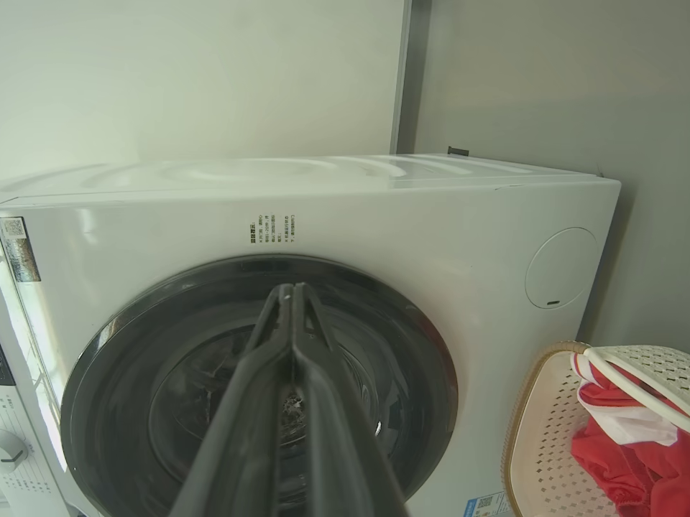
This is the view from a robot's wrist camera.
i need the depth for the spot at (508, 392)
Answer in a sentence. The spot at (508, 392) has a depth from the camera of 528 mm.
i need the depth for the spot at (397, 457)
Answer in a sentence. The spot at (397, 457) has a depth from the camera of 475 mm.
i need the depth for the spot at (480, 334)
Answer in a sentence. The spot at (480, 334) has a depth from the camera of 484 mm.
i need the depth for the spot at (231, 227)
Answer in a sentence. The spot at (231, 227) has a depth from the camera of 369 mm.
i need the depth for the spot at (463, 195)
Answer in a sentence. The spot at (463, 195) has a depth from the camera of 422 mm.
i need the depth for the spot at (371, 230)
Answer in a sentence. The spot at (371, 230) has a depth from the camera of 407 mm.
